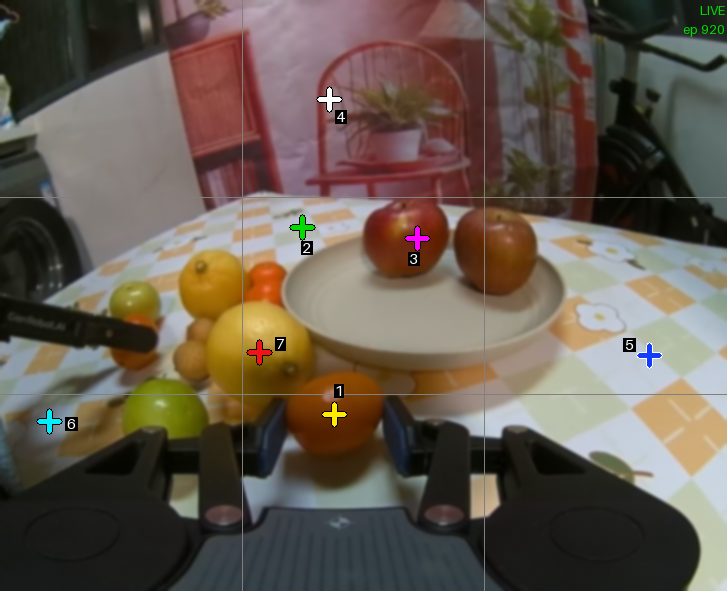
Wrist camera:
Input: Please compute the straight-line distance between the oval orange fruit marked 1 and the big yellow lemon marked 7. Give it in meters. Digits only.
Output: 0.061
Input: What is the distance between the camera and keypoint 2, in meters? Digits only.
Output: 0.478
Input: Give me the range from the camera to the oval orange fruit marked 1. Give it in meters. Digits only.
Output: 0.128
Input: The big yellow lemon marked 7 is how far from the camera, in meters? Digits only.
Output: 0.172
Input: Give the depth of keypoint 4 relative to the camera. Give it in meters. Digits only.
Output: 0.866
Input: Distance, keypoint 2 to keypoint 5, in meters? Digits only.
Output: 0.414
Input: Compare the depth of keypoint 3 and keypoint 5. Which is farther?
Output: keypoint 3
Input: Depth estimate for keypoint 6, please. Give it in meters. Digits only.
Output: 0.193
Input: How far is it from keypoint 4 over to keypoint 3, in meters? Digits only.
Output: 0.760
